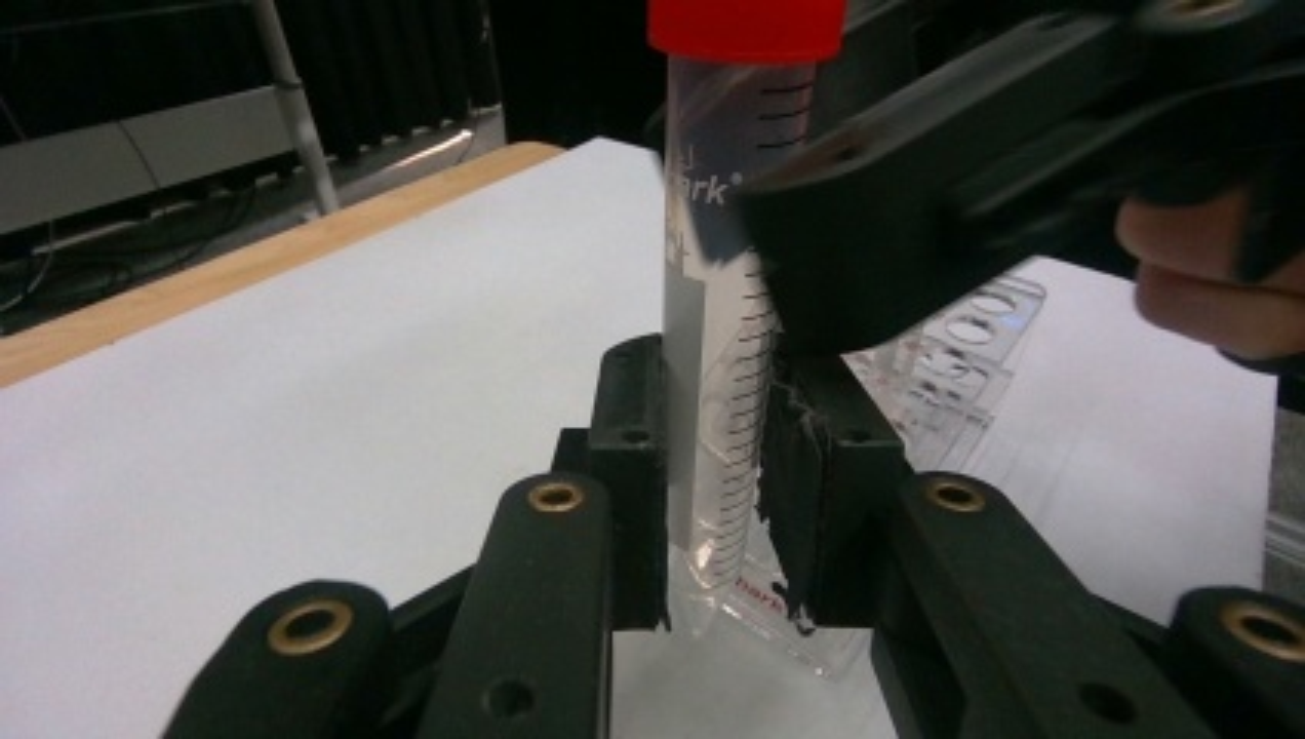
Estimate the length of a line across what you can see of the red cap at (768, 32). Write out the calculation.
Real span ≈ 1.9 cm
Opposite edges: (650, 32), (838, 32)
Apparent span = 838 − 650 = 188 px
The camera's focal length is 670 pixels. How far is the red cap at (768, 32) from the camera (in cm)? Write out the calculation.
Distance from the camera = focal length × real span / apparent span = 670 × 1.9 / 188 = 6.8 cm
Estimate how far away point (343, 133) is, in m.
2.152
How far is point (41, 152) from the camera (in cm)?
131.1
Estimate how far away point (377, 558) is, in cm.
25.1
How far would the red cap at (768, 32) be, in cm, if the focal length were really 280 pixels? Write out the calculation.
Distance from the camera = focal length × real span / apparent span = 280 × 1.9 / 188 = 2.8 cm
